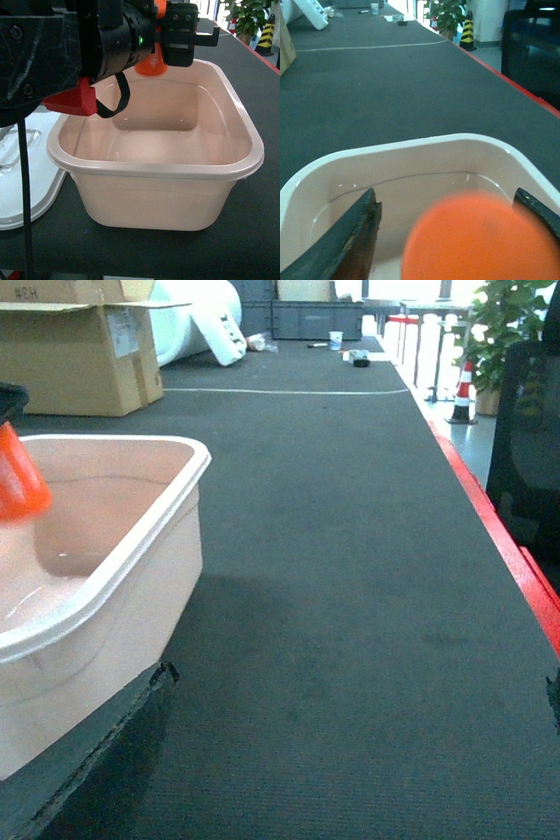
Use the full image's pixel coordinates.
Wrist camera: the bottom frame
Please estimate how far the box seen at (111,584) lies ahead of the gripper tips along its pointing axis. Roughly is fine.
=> 6 inches.
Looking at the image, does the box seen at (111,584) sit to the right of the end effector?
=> No.
